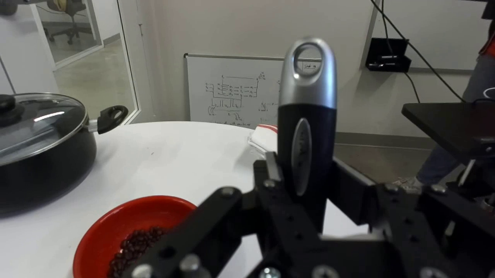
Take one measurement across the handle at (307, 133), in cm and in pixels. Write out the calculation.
True span ≈ 2.9 cm
Edges: (278, 131), (334, 135)
Span in the image = √((334 − 278)² + (135 − 131)²) = 56 px
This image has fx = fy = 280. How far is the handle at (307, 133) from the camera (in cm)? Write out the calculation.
Depth = focal length × true span ÷ span in the image = 280 × 2.9 ÷ 56 = 14.5 cm
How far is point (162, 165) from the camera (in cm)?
58.9
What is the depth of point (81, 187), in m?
0.52
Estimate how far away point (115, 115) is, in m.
0.55
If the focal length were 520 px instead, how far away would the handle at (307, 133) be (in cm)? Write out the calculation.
Depth = focal length × true span ÷ span in the image = 520 × 2.9 ÷ 56 = 26.9 cm
